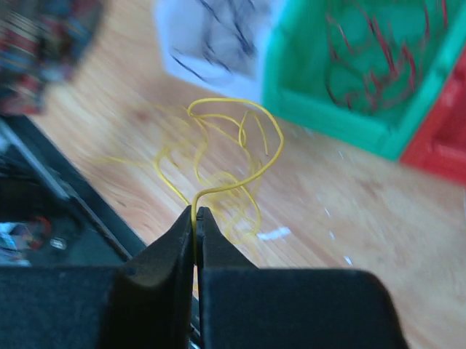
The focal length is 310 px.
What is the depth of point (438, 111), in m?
0.201
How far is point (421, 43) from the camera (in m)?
0.262
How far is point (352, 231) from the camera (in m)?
0.282
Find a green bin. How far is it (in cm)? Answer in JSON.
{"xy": [376, 123], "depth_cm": 23.9}
